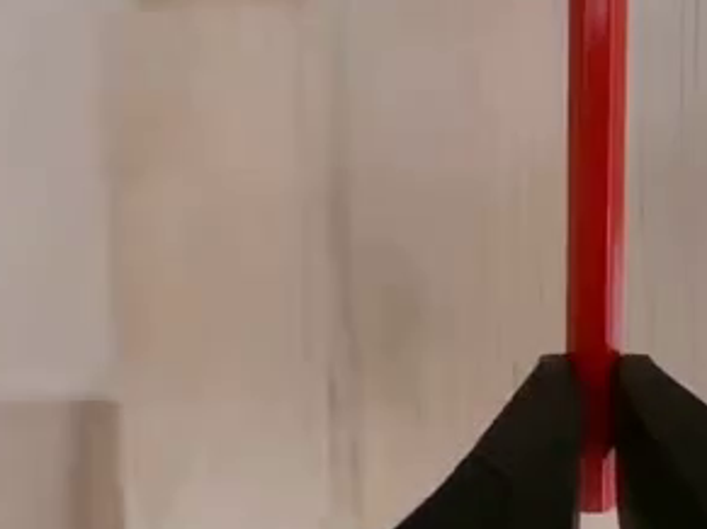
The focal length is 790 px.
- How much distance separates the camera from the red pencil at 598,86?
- 9.9cm
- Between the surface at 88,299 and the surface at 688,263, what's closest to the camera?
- the surface at 688,263
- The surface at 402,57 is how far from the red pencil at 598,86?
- 4.6cm
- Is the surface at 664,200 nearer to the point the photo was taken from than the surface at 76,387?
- yep
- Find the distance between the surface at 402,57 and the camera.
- 13.7cm
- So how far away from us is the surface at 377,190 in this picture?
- 14.0cm
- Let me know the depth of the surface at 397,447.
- 14.3cm
